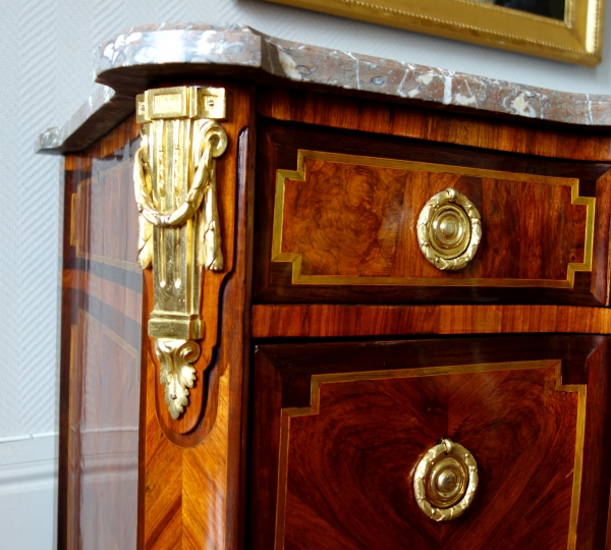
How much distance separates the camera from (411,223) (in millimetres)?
457

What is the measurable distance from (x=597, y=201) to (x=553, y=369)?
134 millimetres

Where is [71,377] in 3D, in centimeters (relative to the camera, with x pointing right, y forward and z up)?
(-27, 79, -12)

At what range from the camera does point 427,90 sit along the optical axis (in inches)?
16.7

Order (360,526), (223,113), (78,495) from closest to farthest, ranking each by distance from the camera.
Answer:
(223,113), (360,526), (78,495)

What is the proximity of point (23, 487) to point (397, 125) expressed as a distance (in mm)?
692

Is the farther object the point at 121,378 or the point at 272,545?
the point at 121,378

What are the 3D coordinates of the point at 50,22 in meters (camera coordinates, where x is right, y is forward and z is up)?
(-0.31, 0.83, 0.31)

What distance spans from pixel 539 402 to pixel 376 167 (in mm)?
222

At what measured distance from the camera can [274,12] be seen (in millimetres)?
907

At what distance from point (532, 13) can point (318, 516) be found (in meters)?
0.90

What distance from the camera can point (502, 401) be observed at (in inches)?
19.5

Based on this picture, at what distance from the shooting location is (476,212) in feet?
1.55

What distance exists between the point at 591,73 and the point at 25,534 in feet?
3.68

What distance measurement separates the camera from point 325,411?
1.41ft

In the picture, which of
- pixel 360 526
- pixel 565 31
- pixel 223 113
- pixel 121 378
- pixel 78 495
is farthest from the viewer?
pixel 565 31

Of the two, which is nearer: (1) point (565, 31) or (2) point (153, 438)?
(2) point (153, 438)

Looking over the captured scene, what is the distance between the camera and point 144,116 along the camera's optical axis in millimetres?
395

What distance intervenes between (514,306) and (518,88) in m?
0.15

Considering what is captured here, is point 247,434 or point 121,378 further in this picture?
point 121,378

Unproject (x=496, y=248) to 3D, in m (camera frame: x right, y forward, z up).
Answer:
(0.14, 0.49, 0.02)

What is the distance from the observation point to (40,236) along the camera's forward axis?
0.85 meters

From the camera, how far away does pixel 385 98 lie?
1.38 feet
